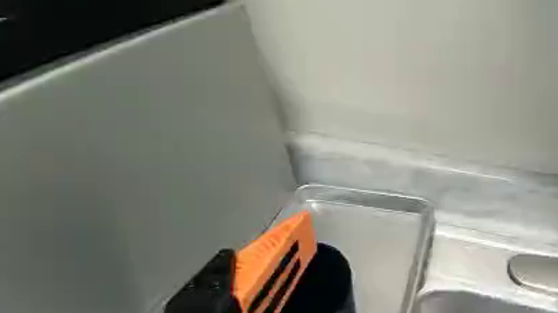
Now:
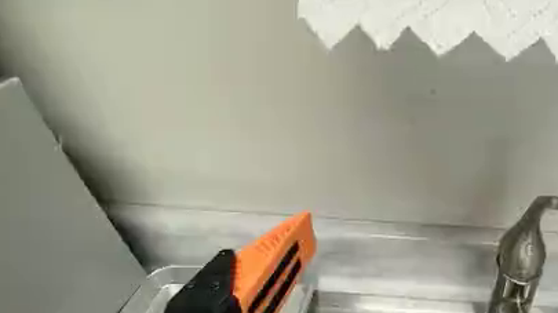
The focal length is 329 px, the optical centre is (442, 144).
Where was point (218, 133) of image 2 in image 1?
[376, 69]
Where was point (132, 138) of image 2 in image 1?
[303, 69]
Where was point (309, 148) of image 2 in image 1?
[450, 88]
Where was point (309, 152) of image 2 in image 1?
[449, 92]
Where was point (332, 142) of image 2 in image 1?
[472, 84]
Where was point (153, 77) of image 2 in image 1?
[335, 15]
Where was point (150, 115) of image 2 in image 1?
[324, 49]
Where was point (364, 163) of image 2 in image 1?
[496, 106]
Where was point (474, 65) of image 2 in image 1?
out of view
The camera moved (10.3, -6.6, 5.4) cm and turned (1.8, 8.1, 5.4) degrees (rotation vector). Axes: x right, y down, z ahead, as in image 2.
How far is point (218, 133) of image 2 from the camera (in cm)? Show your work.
In image 1: (376, 69)
Lens distortion: small
Without the rotation = (376, 69) rotated by (-1.8, -8.1, -5.4) degrees = (320, 86)
Shift in x = 320 - 218 = 102 px
Pixels from centre = 320 - 442 = -122 px
Depth = (focal length · move right - pixels from centre · move ahead) / shift = (329 · 10.3 - (-122) · 5.4) / 102 = (3388.7 - (-658.8)) / 102 = 4047.5 / 102 = 39.7 cm
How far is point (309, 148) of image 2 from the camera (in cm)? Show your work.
In image 1: (450, 88)
Lens distortion: small
Without the rotation = (450, 88) rotated by (-1.8, -8.1, -5.4) degrees = (399, 100)
Shift in x = 399 - 309 = 90 px
Pixels from centre = 399 - 442 = -43 px
Depth = (focal length · move right - pixels from centre · move ahead) / shift = (329 · 10.3 - (-43) · 5.4) / 90 = (3388.7 - (-232.2)) / 90 = 3620.9 / 90 = 40.2 cm
